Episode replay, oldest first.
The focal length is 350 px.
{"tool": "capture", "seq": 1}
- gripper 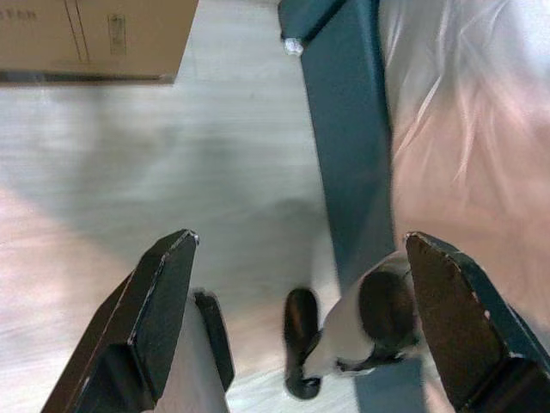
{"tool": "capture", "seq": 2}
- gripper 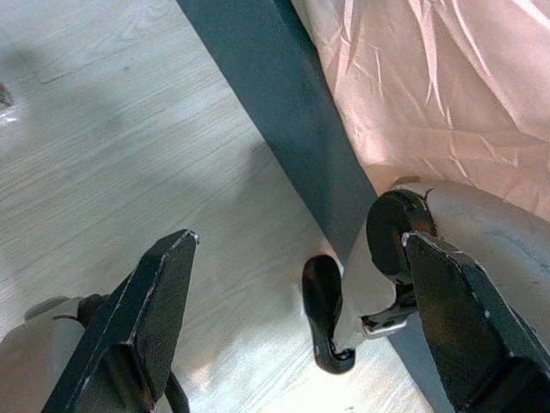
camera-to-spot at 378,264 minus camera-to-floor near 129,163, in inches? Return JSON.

{"result_in": -9.3}

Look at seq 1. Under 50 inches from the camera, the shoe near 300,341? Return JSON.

{"result": true}

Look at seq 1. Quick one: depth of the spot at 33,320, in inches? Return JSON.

{"result_in": 20.2}

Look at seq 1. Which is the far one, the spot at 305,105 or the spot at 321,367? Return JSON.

{"result": "spot at 305,105"}

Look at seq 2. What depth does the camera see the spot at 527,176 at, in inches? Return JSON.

{"result_in": 10.4}

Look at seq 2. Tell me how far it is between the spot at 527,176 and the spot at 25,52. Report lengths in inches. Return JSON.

{"result_in": 26.2}

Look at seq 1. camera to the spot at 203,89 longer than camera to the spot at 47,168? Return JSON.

{"result": true}

